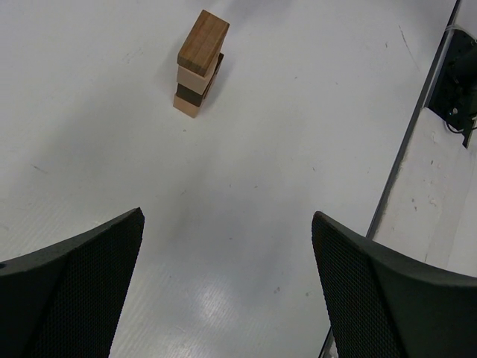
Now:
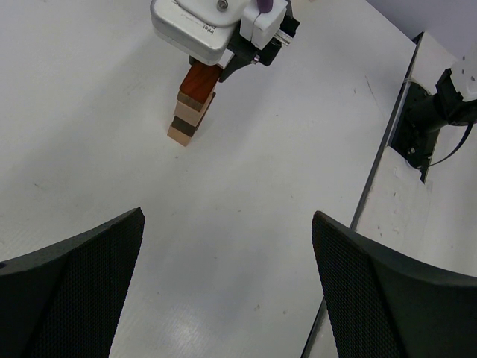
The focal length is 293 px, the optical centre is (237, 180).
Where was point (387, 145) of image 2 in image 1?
[424, 105]
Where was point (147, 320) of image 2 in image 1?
[160, 305]
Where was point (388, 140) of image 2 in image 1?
[426, 100]
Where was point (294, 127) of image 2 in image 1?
[316, 91]
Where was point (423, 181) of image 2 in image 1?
[466, 146]
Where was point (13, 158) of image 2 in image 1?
[10, 139]
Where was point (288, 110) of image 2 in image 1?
[309, 71]
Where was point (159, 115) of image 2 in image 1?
[164, 84]
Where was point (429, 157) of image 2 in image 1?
[474, 118]
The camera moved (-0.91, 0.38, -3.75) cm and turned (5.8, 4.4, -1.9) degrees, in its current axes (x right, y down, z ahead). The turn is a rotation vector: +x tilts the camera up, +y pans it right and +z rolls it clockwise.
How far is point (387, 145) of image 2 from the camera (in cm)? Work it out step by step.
In image 1: (424, 105)
Lens distortion: small
With the camera's turn undone = (424, 105) rotated by (-5.8, -4.4, 1.9) degrees = (392, 144)
Parallax in x = 392 - 387 = 5 px, too small to triangulate
Depth by eye ≈ 54.4 cm
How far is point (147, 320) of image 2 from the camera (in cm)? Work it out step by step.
In image 1: (160, 305)
Lens distortion: small
With the camera's turn undone = (160, 305) rotated by (-5.8, -4.4, 1.9) degrees = (126, 342)
Parallax in y = 342 - 320 = 22 px
Pixels from centre = 342 - 180 = 162 px
Depth = (focal length · move down - pixels from centre · move ahead) / parallax = (293 · 0.38 - 162 · (-3.75)) / 22 = (111.34 - (-607.5)) / 22 = 718.84 / 22 = 32.7 cm
